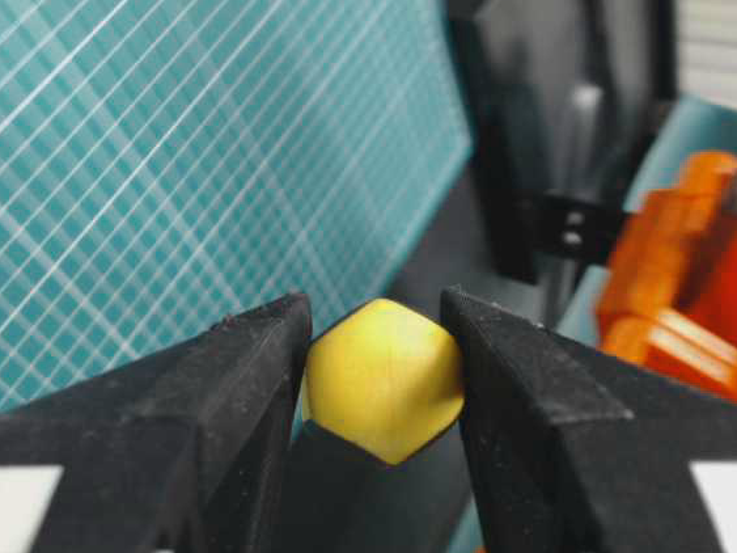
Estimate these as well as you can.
Question: How far does the point at (521,338) lie from the point of view of this shot? No need to be exact.
Answer: The estimated depth of the point at (521,338) from the camera is 11 centimeters.

Question: How far does the point at (76,46) lie from the point of view of this shot? No need to be exact.
Answer: The estimated depth of the point at (76,46) from the camera is 27 centimeters.

Question: How far does the point at (382,214) lie from the point of view of this shot? No need to be exact.
Answer: The estimated depth of the point at (382,214) from the camera is 46 centimeters.

Question: How far does the point at (619,388) lie from the point of view of this shot? No need to be exact.
Answer: The estimated depth of the point at (619,388) from the camera is 9 centimeters.

